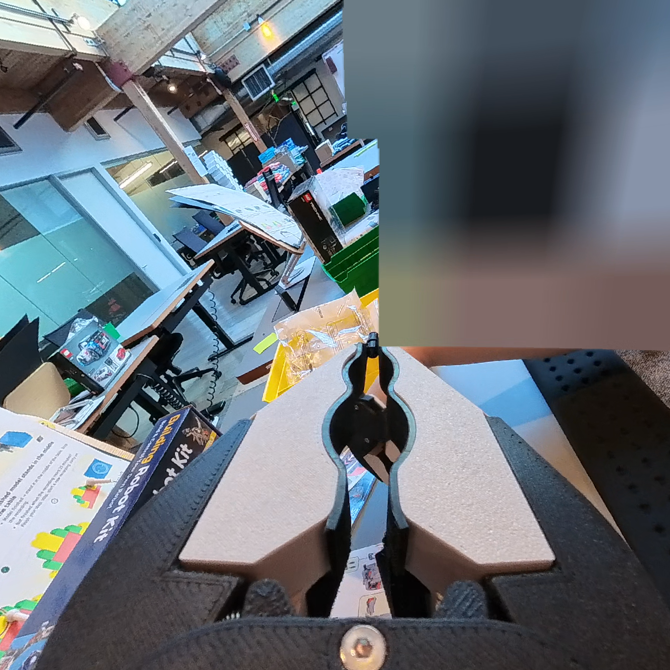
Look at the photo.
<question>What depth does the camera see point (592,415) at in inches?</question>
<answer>Around 15.6in</answer>
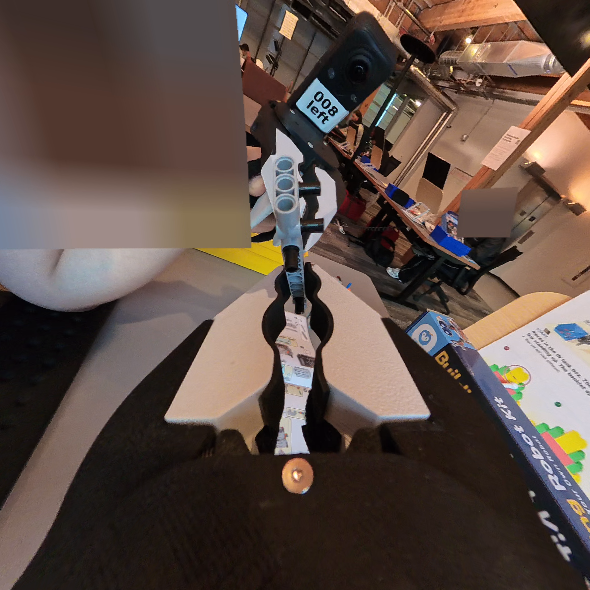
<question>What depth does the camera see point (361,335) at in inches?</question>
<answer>Around 3.4in</answer>
